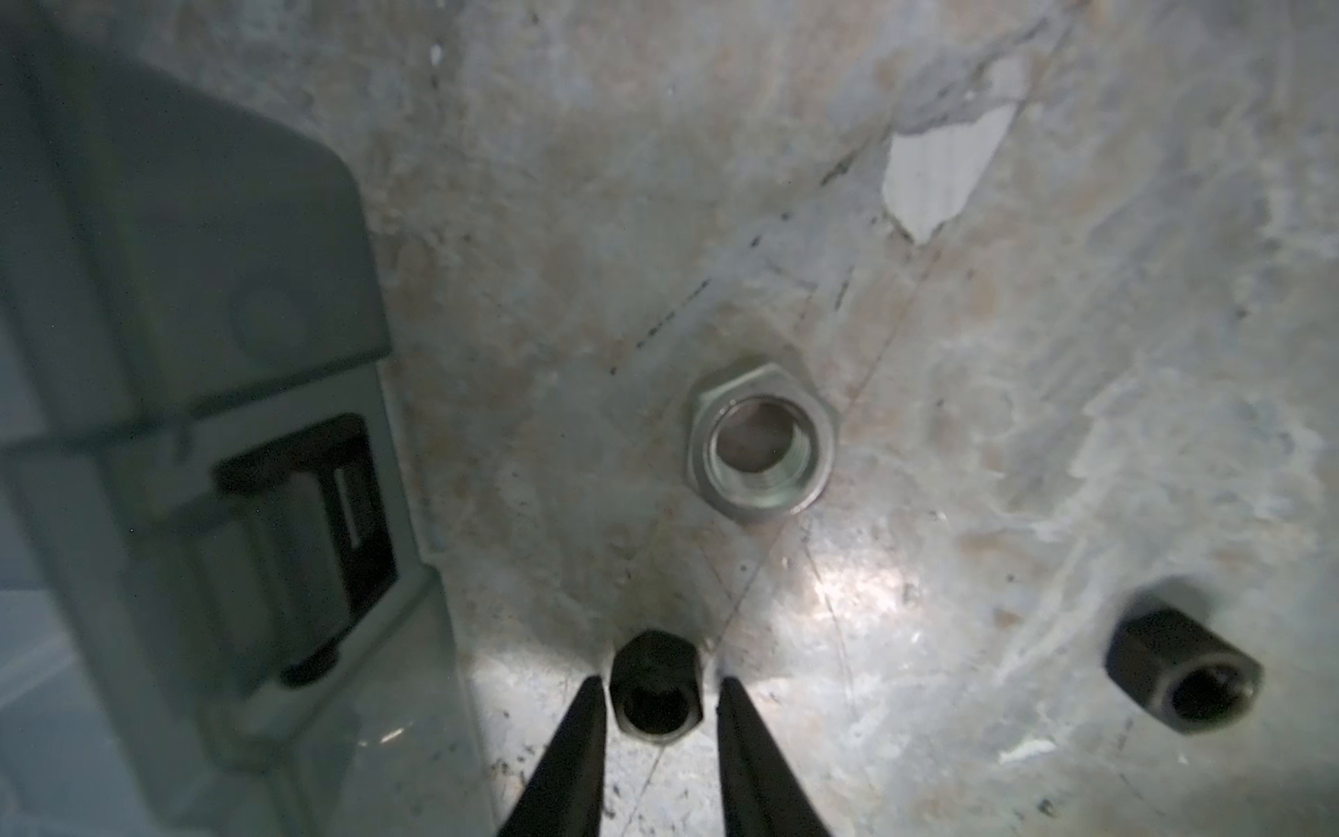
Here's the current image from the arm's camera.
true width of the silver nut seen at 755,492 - 23 millimeters
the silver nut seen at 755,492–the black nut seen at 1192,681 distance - 91 millimeters
